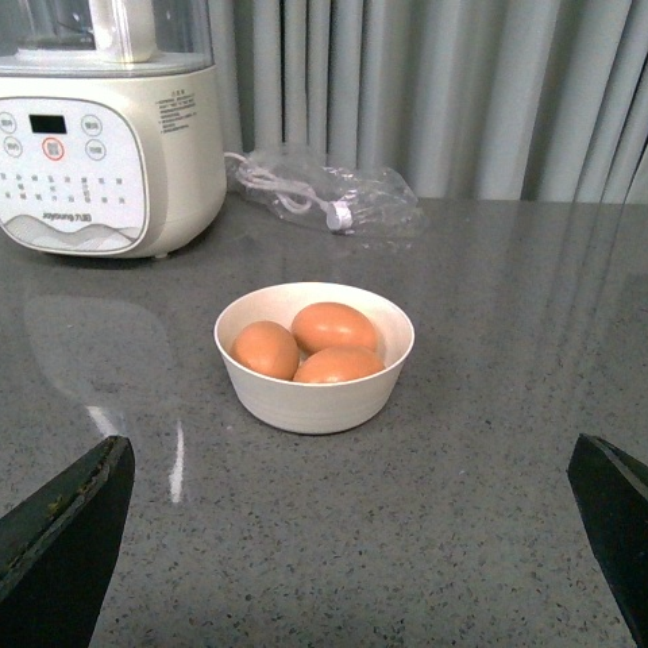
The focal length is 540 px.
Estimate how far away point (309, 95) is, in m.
0.660
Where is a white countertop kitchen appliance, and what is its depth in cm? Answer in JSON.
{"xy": [97, 135], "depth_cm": 42.7}
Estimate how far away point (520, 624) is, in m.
0.217
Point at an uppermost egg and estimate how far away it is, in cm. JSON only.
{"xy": [326, 324], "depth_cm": 34.3}
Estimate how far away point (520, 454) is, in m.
0.299
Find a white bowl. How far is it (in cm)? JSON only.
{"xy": [301, 408], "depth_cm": 28.7}
